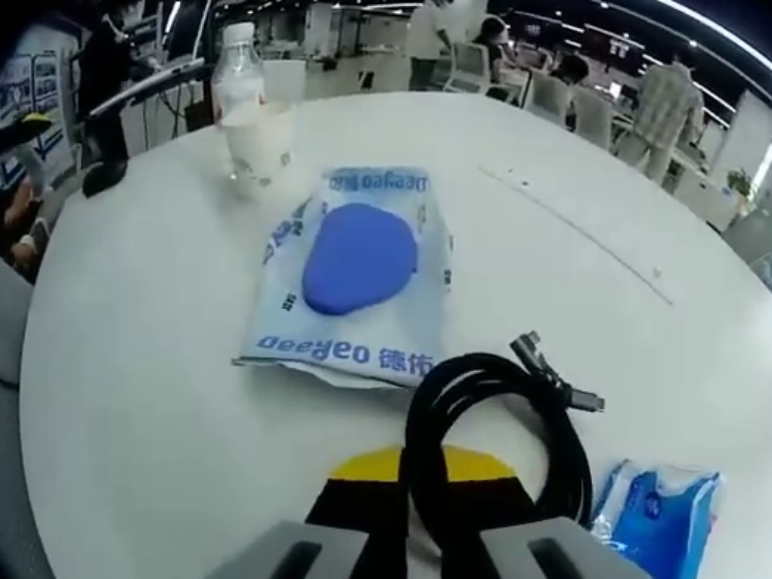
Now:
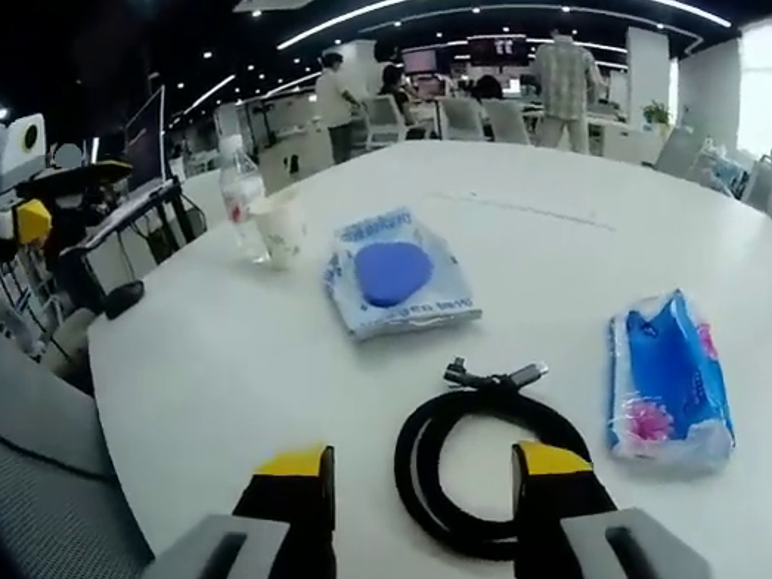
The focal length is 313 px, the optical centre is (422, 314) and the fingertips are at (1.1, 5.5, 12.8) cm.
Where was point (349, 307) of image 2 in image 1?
[270, 294]
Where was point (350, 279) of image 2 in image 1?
[307, 245]
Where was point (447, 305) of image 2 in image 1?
[396, 359]
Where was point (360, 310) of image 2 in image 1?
[281, 308]
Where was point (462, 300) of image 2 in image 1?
[421, 358]
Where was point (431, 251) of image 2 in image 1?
[426, 245]
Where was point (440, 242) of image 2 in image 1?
[444, 238]
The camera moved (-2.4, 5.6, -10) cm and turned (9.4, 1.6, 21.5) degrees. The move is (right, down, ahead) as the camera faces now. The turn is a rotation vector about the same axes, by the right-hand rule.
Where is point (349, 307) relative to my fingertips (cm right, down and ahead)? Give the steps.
Same point in image 1: (270, 294)
Lens distortion: small
Without the rotation = (270, 294) rotated by (-9.4, -1.6, -21.5) degrees = (269, 405)
Parallax in y = 405 - 307 = 98 px
Pixels from centre = 405 - 314 = 91 px
Depth = (focal length · move down - pixels from centre · move ahead) / parallax = (313 · 5.6 - 91 · (-10)) / 98 = (1752.8 - (-910)) / 98 = 2662.8 / 98 = 27.2 cm
Right of the camera ≈ -6.5 cm
Down from the camera ≈ -0.6 cm
From the fingertips = (right, down, depth) - fingertips = (-6.5, -0.6, 27.2) - (1.1, 5.5, 12.8) = (-7.6, -6.1, 14.4) cm
Between the fingers? no
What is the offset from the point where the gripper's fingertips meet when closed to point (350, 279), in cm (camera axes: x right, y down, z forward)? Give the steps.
Same point in image 1: (307, 245)
Lens distortion: small
Without the rotation = (307, 245) rotated by (-9.4, -1.6, -21.5) degrees = (291, 344)
Parallax in y = 344 - 279 = 65 px
Pixels from centre = 344 - 314 = 30 px
Depth = (focal length · move down - pixels from centre · move ahead) / parallax = (313 · 5.6 - 30 · (-10)) / 65 = (1752.8 - (-300)) / 65 = 2052.8 / 65 = 31.6 cm
Right of the camera ≈ -7.4 cm
Down from the camera ≈ -3.6 cm
From the fingertips = (right, down, depth) - fingertips = (-7.4, -3.6, 31.6) - (1.1, 5.5, 12.8) = (-8.5, -9.1, 18.8) cm
Between the fingers? no
